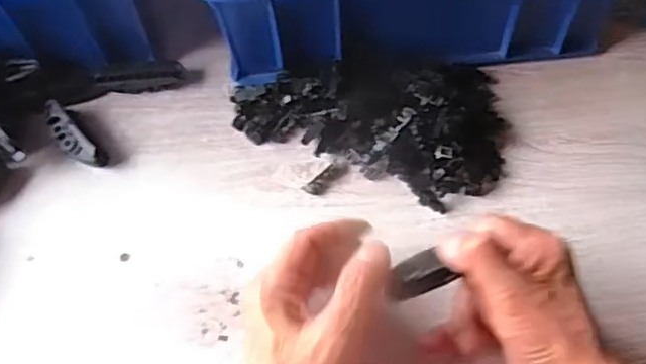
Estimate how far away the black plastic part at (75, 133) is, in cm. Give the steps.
Edge pixels: (47, 100), (102, 167)
Real size ≈ 6.7 cm
Apparent size = √((102 - 47)² + (167 - 100)²) = 87 px
Focal length ≈ 610 px
Depth = focal length × real size / apparent size = 610 × 6.7 / 87 = 47.0 cm
